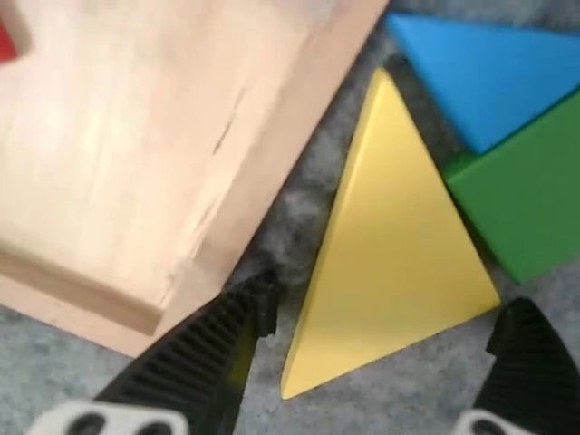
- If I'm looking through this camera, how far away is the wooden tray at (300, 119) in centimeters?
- about 8.9 cm
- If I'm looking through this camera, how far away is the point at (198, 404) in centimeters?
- about 7.8 cm
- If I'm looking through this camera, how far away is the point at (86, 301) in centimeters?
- about 11.2 cm
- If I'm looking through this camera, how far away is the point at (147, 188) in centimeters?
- about 10.1 cm
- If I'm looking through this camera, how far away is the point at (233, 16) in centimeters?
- about 8.3 cm
